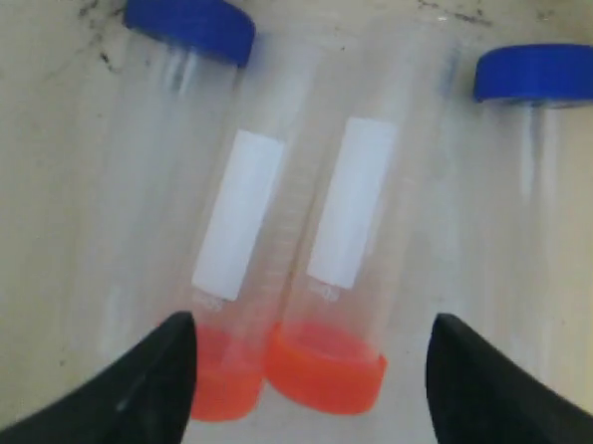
The sideways and vertical offset from the gripper's axis to the orange-capped tube near (326, 362) is 0.3 cm to the right and 1.2 cm down.
Ignoring sideways offset, the orange-capped tube near (326, 362) is ahead of the fingertips along the tool axis by 1.1 cm.
